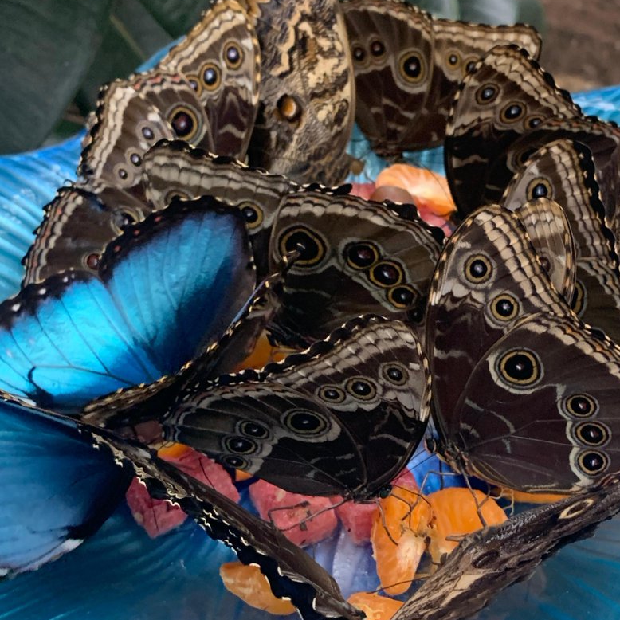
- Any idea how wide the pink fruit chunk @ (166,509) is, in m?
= 0.020
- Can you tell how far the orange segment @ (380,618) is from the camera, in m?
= 0.346
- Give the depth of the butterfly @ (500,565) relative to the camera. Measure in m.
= 0.313
